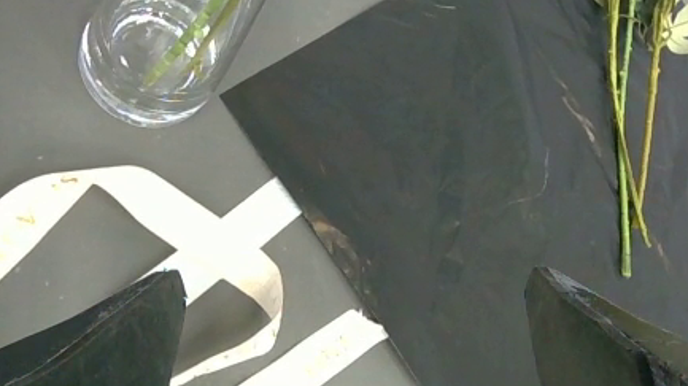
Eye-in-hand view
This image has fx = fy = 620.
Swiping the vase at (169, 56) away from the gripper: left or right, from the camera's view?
left

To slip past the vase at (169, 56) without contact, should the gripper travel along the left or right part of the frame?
right

